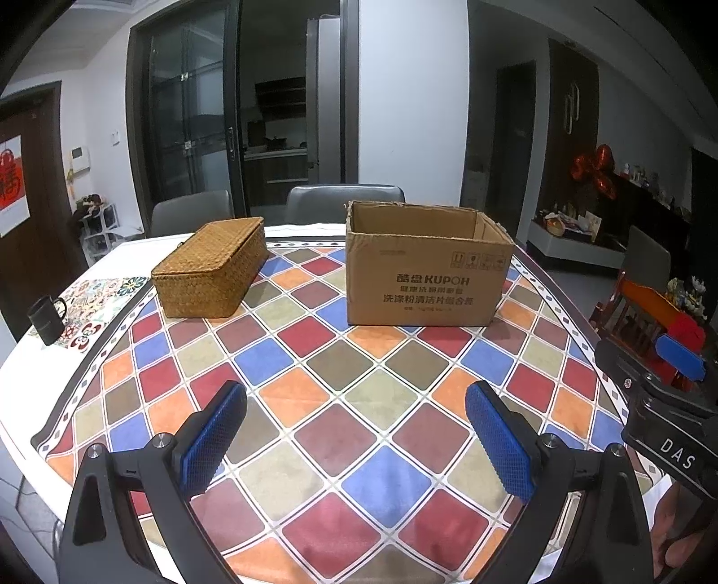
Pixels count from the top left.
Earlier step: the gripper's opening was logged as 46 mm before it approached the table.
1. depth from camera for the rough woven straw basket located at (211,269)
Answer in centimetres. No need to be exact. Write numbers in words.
Thirty-eight centimetres.
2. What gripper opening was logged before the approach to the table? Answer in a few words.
46 mm
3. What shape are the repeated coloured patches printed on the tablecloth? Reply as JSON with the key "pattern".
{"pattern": "diamonds"}
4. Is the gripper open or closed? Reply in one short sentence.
The gripper is open.
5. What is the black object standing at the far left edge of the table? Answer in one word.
Mug
